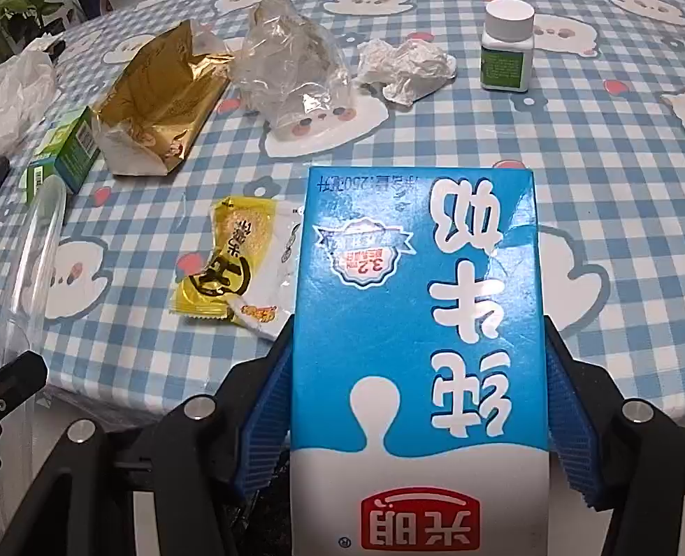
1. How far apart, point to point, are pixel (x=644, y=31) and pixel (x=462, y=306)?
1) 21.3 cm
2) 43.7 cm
2)
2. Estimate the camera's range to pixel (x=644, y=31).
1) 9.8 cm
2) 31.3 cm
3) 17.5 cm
2)
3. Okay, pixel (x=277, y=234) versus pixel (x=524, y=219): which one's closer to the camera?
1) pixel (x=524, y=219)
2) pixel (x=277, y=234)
1)
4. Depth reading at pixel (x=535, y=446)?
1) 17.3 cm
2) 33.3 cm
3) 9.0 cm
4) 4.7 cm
3)
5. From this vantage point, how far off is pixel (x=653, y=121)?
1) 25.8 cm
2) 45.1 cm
1)
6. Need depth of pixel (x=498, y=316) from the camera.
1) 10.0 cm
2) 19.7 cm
1)
